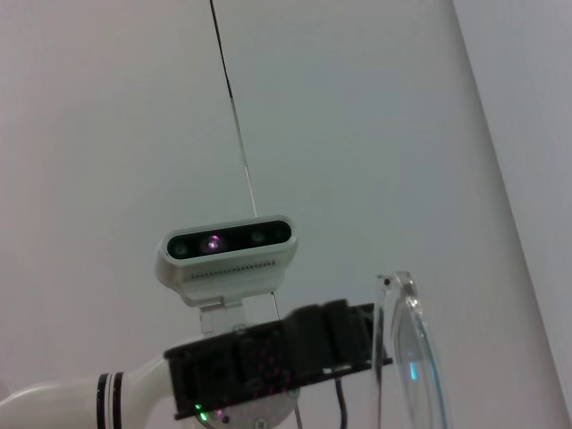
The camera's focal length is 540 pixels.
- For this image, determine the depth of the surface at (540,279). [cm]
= 77.7
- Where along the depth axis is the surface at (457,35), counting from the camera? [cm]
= 81.5
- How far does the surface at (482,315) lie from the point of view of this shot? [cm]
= 78.8
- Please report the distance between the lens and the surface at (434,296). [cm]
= 78.2
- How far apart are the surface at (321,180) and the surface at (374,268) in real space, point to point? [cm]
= 14.7
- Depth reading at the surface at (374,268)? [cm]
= 77.4
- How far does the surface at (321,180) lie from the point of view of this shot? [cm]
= 77.3
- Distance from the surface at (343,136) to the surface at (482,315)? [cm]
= 32.7
